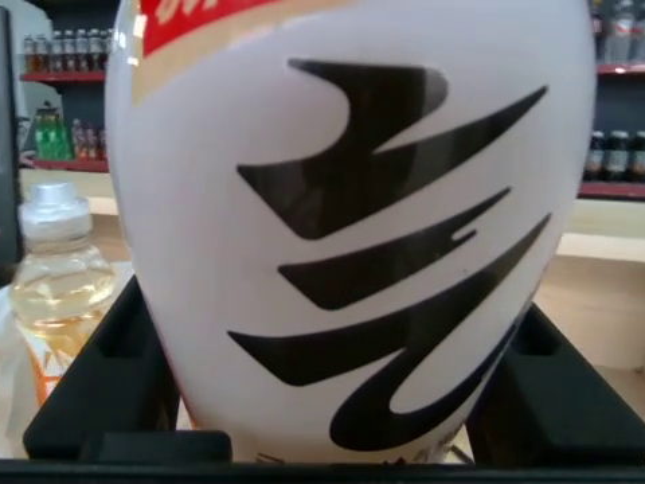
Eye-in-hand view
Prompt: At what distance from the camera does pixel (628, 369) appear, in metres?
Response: About 0.498 m

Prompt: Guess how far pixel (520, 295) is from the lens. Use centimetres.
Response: About 6.8 cm

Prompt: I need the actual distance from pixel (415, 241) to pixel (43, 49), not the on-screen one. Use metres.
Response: About 2.046 m

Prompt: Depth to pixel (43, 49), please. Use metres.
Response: About 1.614 m

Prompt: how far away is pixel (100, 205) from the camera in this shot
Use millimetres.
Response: About 449 mm

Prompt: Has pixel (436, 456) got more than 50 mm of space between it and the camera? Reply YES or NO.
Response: YES

